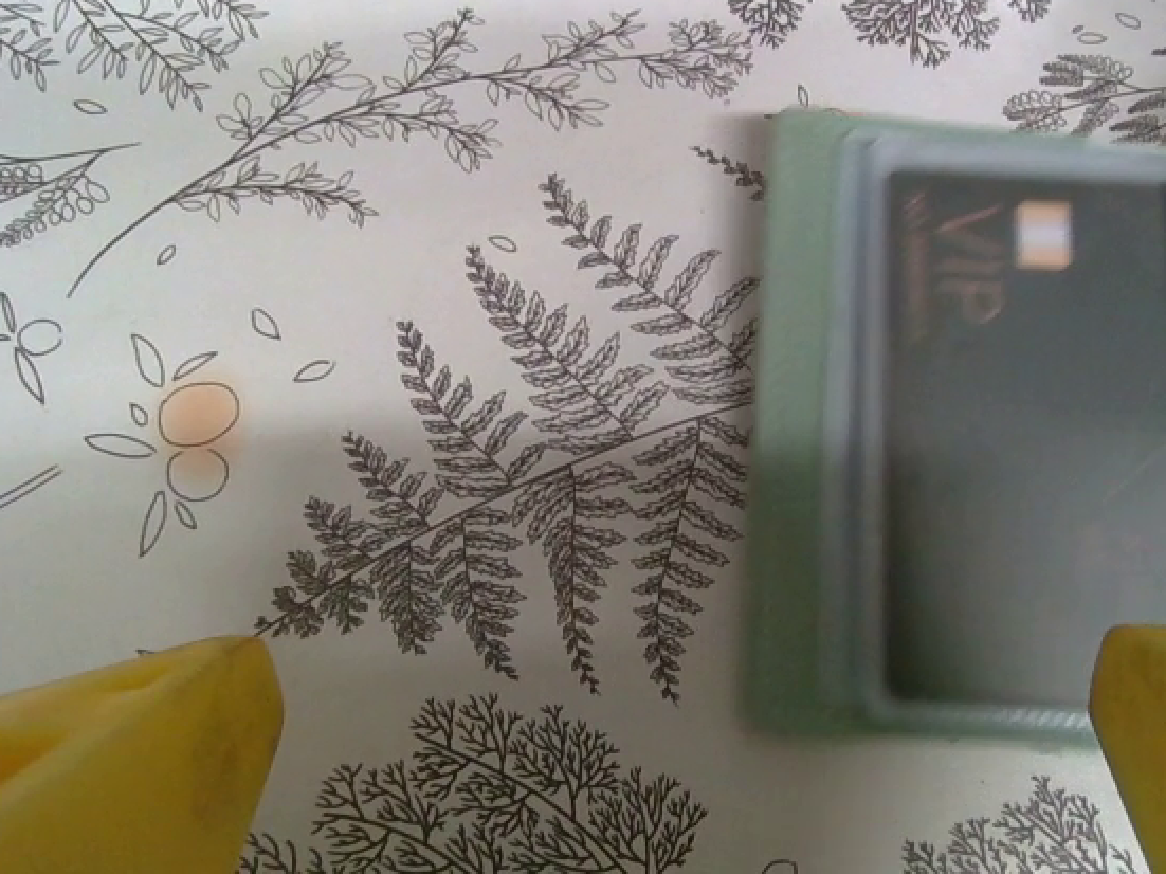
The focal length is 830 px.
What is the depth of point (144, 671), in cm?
8.2
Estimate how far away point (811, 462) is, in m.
0.139
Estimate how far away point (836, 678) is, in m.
0.131
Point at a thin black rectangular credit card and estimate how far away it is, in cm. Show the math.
Pixel: (1050, 470)
Edges: (1050, 180), (1050, 705)
Size in pixels = 705 - 180 = 525 px
Real size ≈ 8.9 cm
Depth = focal length * real size / size in pixels = 830 * 8.9 / 525 = 14.1 cm
